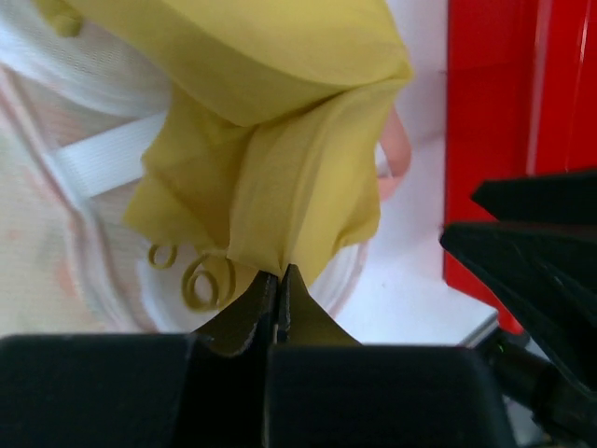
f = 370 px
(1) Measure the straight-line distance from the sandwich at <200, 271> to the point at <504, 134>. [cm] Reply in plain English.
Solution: I can't find the sandwich in this picture.
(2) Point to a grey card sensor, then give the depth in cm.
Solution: No grey card sensor in view, so I can't say.
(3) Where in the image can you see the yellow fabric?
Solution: <280, 177>
